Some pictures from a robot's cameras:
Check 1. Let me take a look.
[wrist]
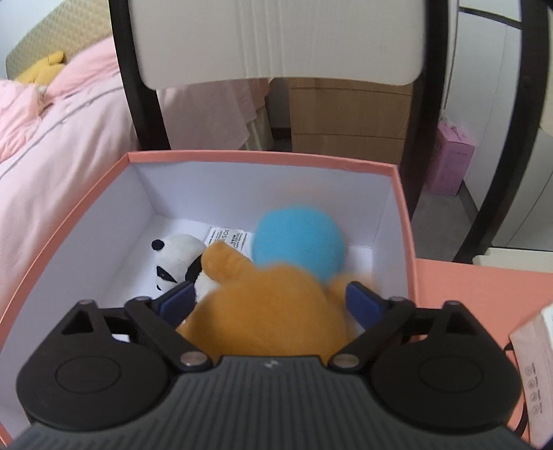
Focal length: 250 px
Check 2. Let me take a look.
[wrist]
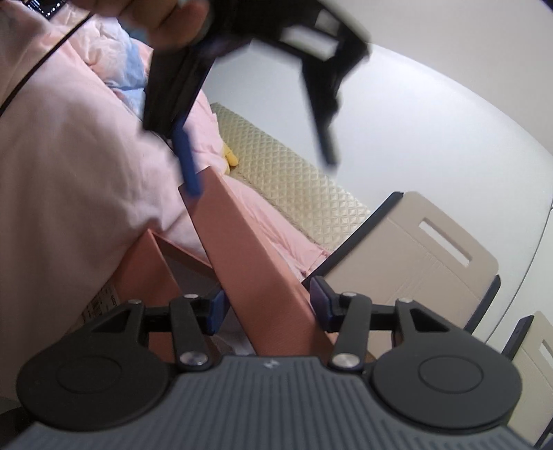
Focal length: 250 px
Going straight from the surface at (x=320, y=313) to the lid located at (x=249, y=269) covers 4.4 cm.
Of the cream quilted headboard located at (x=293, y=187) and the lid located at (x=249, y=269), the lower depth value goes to the lid.
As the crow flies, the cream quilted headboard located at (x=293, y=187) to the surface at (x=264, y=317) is 134.2 cm.
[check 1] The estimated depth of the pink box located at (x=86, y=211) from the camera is 22.5 cm.
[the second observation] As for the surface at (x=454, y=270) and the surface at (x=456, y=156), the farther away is the surface at (x=456, y=156).
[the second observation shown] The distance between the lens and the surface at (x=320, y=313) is 11.1 cm.
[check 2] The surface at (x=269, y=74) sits 204.3 cm from the camera.
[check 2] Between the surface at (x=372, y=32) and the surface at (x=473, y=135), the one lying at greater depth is the surface at (x=372, y=32).
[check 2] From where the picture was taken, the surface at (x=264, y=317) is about 11.8 cm away.
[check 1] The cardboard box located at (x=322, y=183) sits 23.3 cm from the camera.
